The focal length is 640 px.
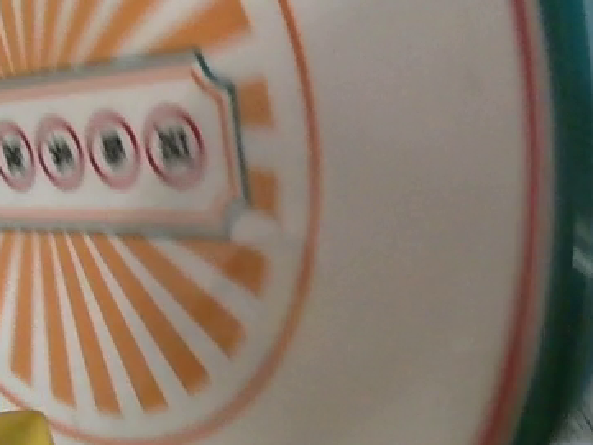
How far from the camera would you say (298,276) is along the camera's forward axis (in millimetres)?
99

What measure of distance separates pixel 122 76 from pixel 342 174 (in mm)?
43

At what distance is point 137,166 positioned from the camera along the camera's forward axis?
0.11 metres

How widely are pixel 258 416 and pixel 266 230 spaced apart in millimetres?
33

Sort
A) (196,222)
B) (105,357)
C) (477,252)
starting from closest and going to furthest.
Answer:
(477,252), (196,222), (105,357)

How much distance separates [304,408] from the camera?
104mm

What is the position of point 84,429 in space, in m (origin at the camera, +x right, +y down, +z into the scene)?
(-0.044, 0.043, 0.137)

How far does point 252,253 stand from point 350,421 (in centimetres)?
3.0

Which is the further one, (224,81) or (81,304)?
(81,304)

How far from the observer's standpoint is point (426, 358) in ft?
0.30

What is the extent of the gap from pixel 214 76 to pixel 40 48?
1.55 inches

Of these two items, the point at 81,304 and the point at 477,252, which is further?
the point at 81,304

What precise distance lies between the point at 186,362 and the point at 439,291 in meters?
0.05

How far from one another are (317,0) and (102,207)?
57 mm

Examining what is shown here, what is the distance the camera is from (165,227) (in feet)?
0.36

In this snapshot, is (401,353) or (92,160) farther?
(92,160)

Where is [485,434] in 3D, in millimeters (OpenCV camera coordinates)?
(27, 30, 90)

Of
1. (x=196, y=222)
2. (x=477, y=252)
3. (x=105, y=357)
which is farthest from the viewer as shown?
(x=105, y=357)

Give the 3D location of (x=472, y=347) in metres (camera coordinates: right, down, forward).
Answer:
(0.024, 0.017, 0.087)

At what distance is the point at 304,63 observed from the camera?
88mm

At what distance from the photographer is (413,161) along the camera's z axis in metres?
0.08

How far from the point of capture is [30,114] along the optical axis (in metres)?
0.12

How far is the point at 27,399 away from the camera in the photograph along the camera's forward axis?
0.476 ft
